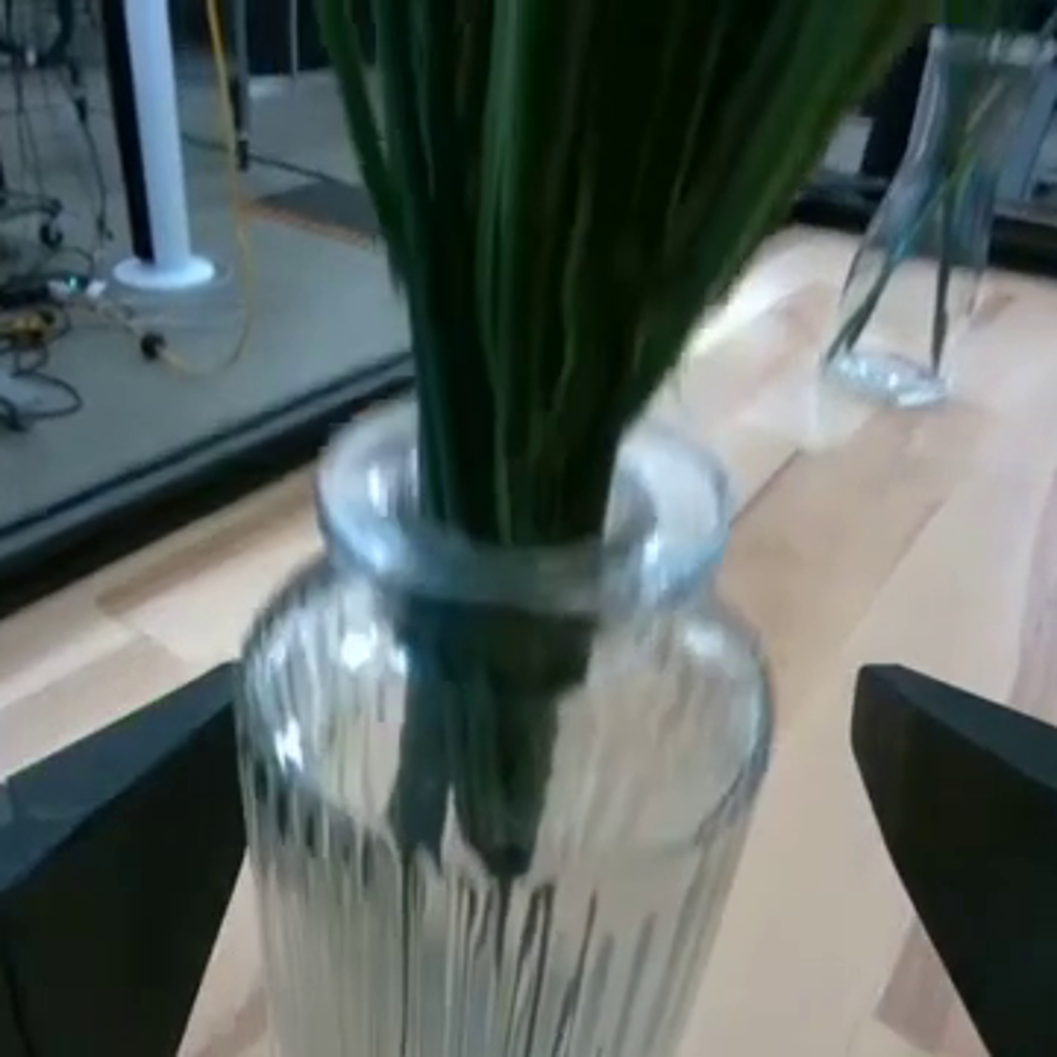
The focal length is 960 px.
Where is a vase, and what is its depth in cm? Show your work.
Location: (917, 274)
Edge pixels: (885, 195), (991, 229)
Apparent size = √((991 − 885)² + (229 − 195)²) = 111 px
Real size ≈ 4.7 cm
Depth = focal length × real size / apparent size = 960 × 4.7 / 111 = 40.6 cm
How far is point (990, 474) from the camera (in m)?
0.37
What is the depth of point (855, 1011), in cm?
18.1
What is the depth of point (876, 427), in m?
0.39
